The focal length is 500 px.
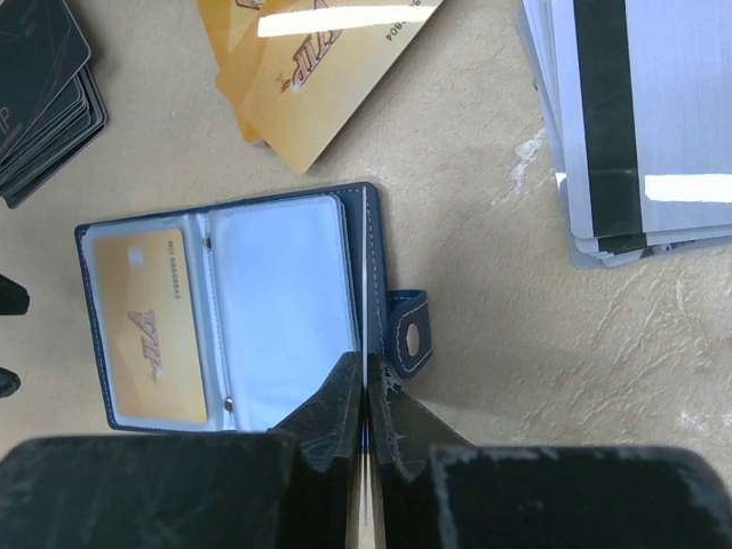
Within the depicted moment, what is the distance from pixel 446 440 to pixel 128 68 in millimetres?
220

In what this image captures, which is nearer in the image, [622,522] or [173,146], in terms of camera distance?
[622,522]

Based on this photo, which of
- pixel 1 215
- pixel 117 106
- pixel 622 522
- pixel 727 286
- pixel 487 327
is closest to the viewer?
pixel 622 522

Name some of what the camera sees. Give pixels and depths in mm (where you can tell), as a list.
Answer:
- clear pocket [279, 297]
- thin card [365, 286]: 168 mm

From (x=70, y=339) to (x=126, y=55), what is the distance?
14.5 centimetres

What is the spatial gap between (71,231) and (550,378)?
0.233 m

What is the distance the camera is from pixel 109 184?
0.772 feet

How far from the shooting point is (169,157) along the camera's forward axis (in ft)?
0.719

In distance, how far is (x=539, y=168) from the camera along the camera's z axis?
0.160 metres

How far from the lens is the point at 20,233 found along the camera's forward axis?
265 millimetres

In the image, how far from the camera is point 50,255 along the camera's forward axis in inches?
10.16

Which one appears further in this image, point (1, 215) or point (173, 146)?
point (1, 215)

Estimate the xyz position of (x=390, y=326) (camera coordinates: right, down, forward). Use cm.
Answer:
(0.8, 1.8, 16.7)

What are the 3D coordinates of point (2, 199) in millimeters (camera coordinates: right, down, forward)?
(-195, -40, 267)

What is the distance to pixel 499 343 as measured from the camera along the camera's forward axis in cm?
17.2

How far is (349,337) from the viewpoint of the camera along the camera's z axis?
184 millimetres

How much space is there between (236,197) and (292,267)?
1.69 inches

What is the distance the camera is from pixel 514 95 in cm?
16.1
